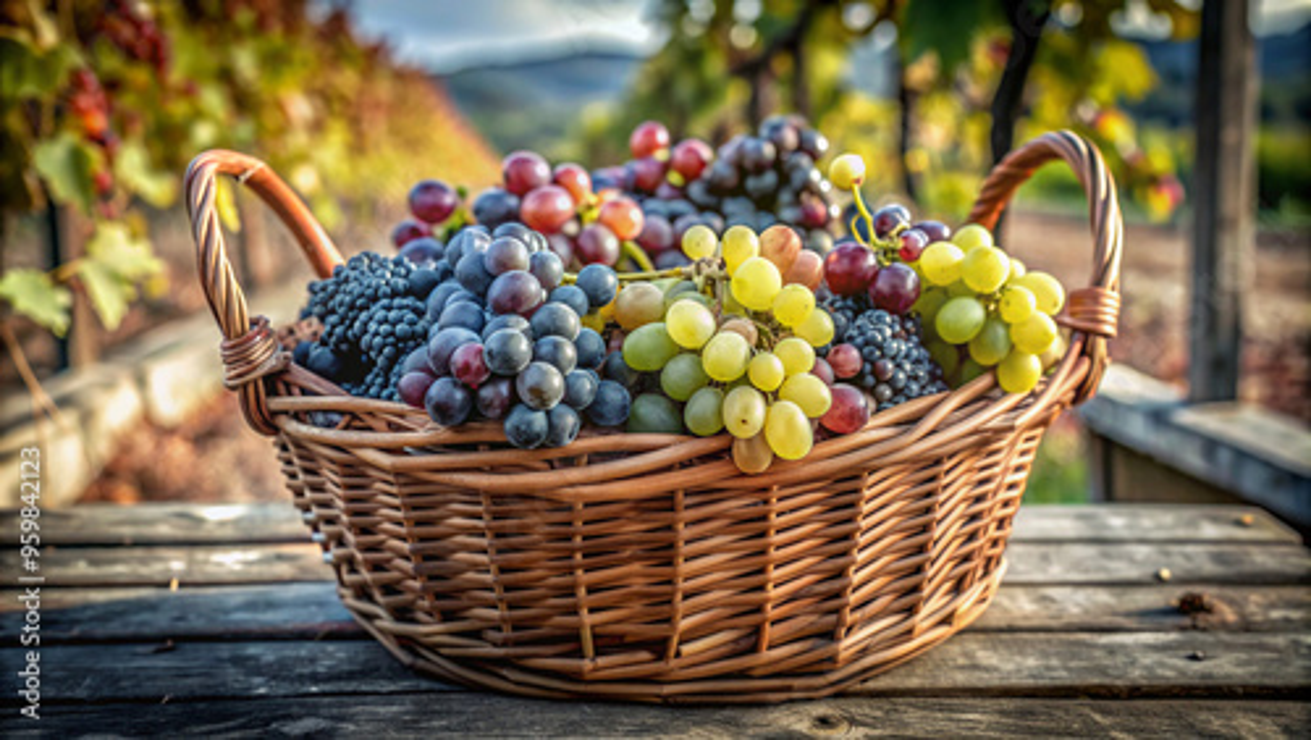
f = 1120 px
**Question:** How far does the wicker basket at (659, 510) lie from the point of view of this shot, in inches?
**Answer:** Approximately 19.1 inches.

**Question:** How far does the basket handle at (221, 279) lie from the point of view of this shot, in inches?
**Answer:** Approximately 20.8 inches.

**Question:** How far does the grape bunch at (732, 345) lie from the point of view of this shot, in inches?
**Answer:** Approximately 18.7 inches.

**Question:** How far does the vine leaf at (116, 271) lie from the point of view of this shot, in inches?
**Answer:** Approximately 44.1 inches.

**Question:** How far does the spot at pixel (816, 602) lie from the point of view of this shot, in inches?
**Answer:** Approximately 20.7 inches.

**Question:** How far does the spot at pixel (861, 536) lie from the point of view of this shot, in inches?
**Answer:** Approximately 20.1 inches.

